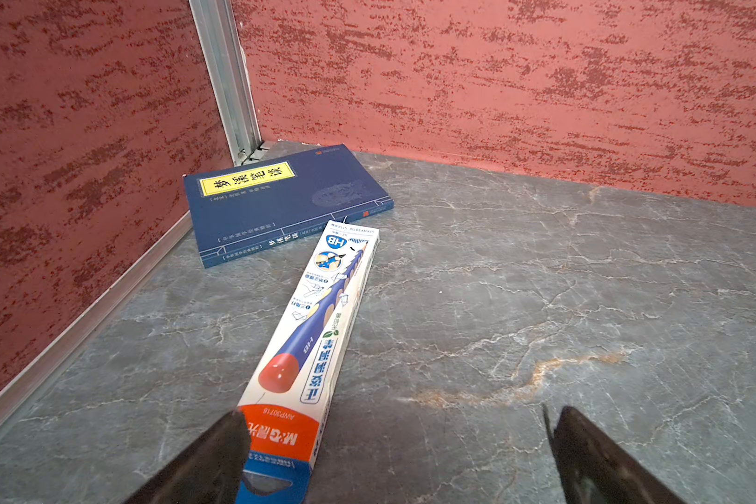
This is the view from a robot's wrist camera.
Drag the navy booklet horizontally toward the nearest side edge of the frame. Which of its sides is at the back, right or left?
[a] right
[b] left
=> [a]
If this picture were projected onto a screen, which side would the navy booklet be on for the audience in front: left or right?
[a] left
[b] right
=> [a]
